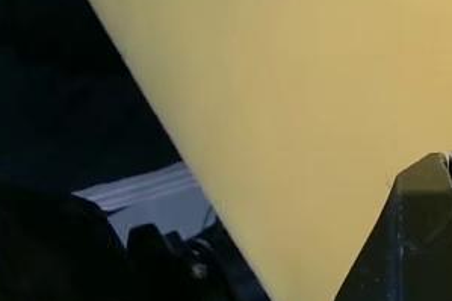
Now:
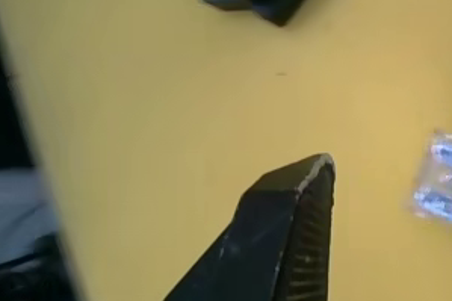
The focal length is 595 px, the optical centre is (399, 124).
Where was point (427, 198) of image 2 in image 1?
out of view
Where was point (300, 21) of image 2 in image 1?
out of view
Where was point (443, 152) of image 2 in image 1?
out of view
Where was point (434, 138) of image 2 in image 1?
out of view
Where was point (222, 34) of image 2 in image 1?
out of view
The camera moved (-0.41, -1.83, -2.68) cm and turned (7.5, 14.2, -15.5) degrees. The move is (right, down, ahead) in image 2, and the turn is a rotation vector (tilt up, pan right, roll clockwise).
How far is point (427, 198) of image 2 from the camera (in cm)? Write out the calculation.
In image 1: out of view, so can't triangulate
Depth by eye ≈ 12.5 cm
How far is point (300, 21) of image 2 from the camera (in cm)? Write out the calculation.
In image 1: out of view, so can't triangulate
Depth by eye ≈ 15.9 cm
